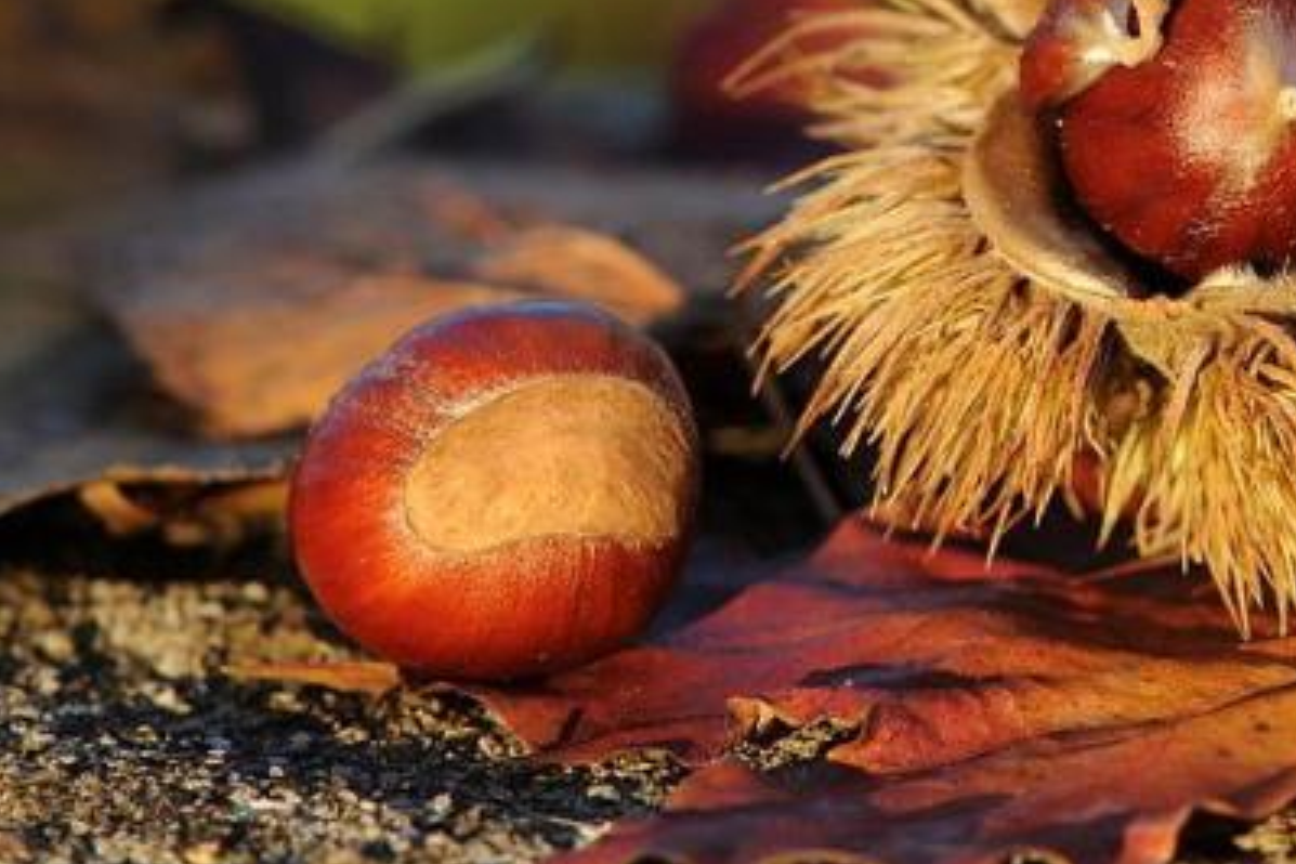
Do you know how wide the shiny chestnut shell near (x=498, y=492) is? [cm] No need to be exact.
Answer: 3
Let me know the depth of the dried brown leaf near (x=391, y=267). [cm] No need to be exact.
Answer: 35
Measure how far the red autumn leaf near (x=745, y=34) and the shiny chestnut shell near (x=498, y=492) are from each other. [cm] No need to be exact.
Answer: 12
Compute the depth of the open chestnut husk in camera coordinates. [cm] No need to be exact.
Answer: 29
